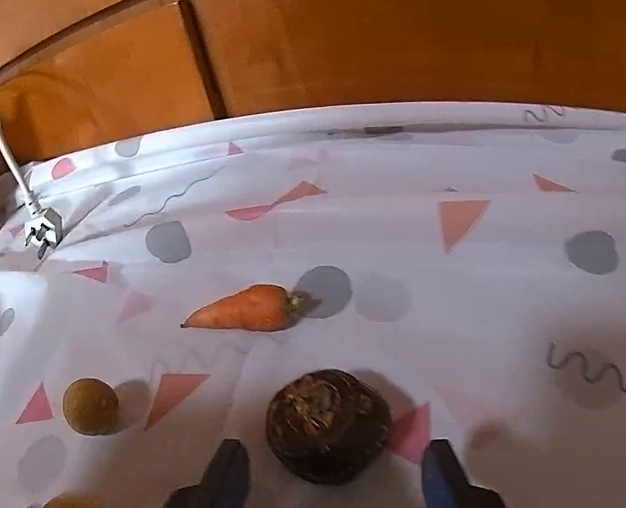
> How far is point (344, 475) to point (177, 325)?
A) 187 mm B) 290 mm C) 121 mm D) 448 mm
C
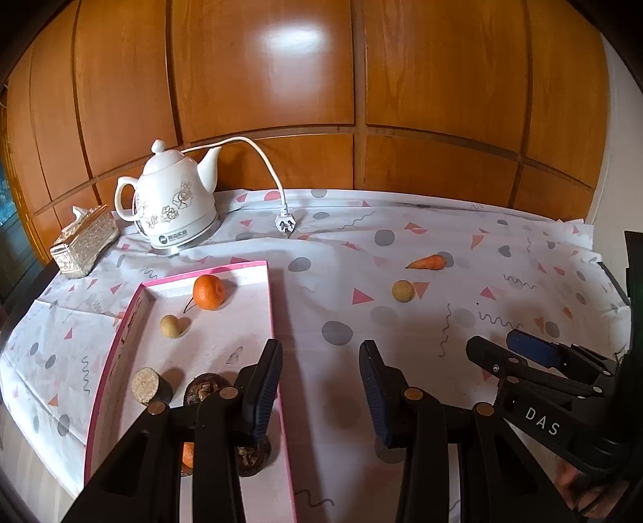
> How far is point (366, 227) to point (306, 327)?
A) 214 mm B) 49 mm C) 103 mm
A
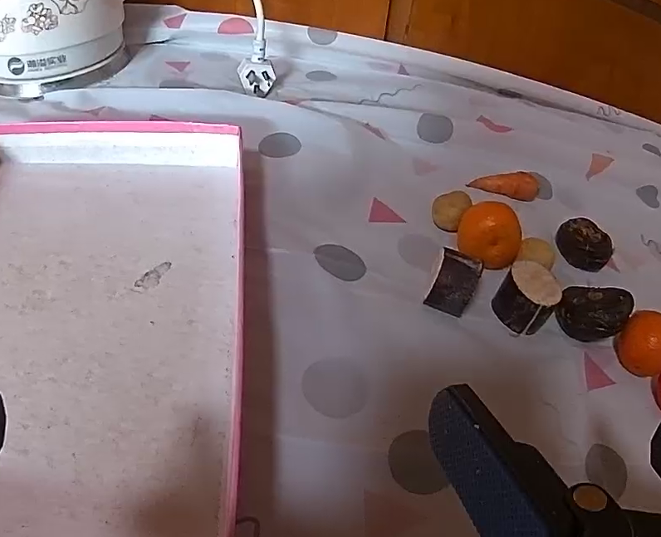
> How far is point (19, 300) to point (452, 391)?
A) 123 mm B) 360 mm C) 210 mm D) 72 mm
C
